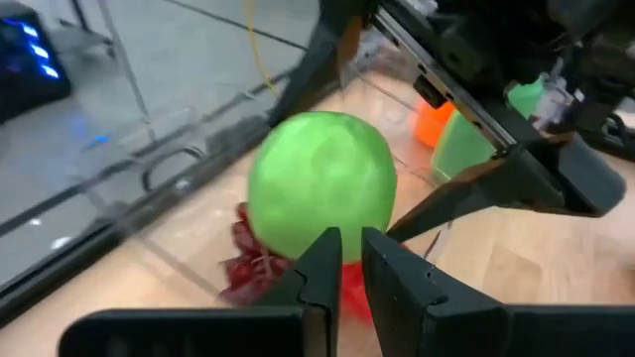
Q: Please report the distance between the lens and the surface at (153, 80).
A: 2.184m
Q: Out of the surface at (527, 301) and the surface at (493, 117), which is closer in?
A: the surface at (493, 117)
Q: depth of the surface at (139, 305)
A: 0.259m
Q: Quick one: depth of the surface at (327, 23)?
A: 0.152m
